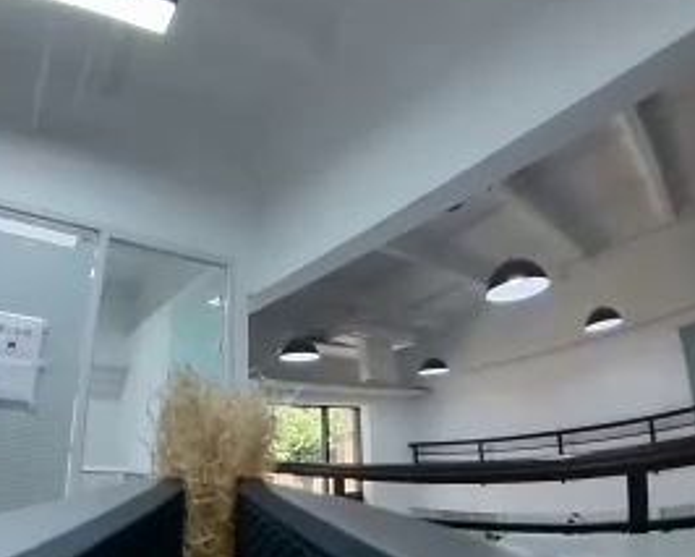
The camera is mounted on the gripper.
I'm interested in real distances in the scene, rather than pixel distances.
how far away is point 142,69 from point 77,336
2.14 metres

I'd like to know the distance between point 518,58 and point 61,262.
2.74 metres

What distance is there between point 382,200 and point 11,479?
2.58 metres

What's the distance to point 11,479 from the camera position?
1.43 metres

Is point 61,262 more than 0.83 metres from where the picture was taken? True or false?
true

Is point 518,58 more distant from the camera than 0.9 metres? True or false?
true

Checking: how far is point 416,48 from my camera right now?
2.24 metres

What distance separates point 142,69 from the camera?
2.59 metres

